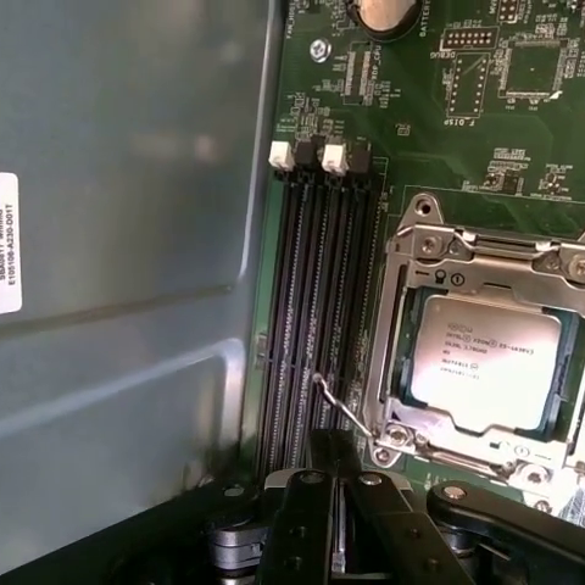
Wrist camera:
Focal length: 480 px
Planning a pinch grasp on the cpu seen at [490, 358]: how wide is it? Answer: ~1.7 inches.
